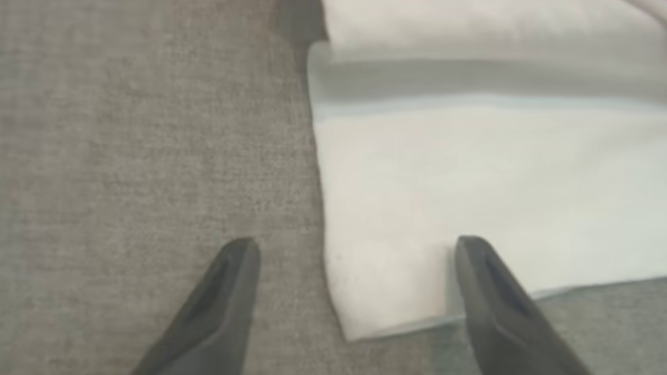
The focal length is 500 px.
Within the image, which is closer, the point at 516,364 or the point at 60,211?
the point at 516,364

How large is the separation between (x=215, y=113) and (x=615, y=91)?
4.09 inches

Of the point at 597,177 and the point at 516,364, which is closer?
the point at 516,364

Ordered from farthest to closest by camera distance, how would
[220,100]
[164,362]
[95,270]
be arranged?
[220,100]
[95,270]
[164,362]

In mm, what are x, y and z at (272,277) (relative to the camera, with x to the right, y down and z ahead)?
(-13, 19, 106)

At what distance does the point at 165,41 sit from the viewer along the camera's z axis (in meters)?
0.122

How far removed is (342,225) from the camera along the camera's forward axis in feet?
0.362

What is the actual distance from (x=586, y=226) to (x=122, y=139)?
0.368 feet

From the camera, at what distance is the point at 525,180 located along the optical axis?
4.79 inches

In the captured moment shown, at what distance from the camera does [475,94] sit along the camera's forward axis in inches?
4.91

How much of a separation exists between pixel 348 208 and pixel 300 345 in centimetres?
3.1

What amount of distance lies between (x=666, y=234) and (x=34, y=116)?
0.511ft

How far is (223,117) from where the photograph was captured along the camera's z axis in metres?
0.117

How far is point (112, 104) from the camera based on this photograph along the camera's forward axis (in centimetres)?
11.2

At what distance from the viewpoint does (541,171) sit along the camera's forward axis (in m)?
0.123

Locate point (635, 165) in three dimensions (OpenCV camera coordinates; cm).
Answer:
(8.2, -0.6, 12.9)

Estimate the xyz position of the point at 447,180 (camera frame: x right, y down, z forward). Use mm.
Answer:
(28, -2, 118)

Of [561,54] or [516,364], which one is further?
[561,54]

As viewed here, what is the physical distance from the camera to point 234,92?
4.75 inches

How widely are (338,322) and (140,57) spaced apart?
7.6 centimetres

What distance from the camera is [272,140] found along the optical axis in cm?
11.8

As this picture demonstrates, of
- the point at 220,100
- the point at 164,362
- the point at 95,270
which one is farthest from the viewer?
the point at 220,100

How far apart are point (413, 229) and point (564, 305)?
0.046 m
